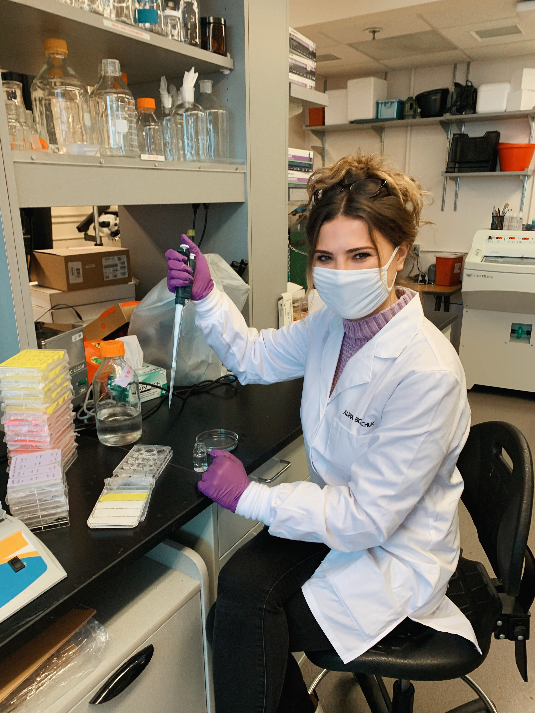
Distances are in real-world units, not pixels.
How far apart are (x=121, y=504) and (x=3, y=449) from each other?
1.38 ft

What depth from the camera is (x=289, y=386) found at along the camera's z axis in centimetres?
153

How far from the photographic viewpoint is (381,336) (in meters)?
1.03

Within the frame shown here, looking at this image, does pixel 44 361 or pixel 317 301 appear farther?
pixel 317 301

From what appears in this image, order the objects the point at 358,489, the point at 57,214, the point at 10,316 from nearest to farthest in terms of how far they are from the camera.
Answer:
the point at 358,489 → the point at 10,316 → the point at 57,214

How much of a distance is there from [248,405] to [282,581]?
50 cm

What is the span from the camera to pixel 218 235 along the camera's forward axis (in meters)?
1.74

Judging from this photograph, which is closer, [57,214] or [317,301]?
[317,301]

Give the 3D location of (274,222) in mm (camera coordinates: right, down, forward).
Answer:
(26, -479, 1794)

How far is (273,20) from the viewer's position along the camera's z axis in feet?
5.28

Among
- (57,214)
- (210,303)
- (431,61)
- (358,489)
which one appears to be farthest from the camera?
(431,61)

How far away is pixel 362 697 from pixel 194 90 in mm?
1877

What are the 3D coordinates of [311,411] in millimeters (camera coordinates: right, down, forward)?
(101, 124, 1142)

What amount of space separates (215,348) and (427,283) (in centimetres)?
324

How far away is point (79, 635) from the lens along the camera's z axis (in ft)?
2.70

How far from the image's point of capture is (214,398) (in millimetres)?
1433

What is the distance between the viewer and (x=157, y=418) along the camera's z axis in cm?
131

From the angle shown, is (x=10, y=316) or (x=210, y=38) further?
(x=210, y=38)

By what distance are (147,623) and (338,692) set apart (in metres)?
0.88

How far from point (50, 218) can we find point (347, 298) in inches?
67.7

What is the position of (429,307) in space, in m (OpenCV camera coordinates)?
(1.40, -0.42, 4.31)

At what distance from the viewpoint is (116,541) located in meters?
0.84

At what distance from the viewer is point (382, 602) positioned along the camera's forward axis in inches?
36.7
